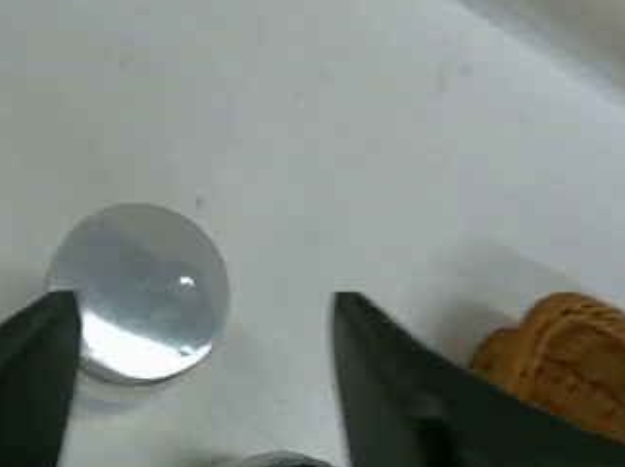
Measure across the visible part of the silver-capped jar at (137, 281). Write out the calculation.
True size ≈ 5.7 cm
Opposite edges: (115, 206), (167, 381)
Size in the image = sqrt((167 - 115)^2 + (381 - 206)^2) = 183 px
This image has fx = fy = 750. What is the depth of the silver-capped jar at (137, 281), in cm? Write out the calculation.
Depth = focal length * true size / size in the image = 750 * 5.7 / 183 = 23.4 cm
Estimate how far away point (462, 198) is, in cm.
45.0
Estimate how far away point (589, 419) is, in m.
0.41
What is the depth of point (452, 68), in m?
0.48
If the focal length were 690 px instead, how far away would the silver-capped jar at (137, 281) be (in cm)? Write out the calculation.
Depth = focal length * true size / size in the image = 690 * 5.7 / 183 = 21.5 cm
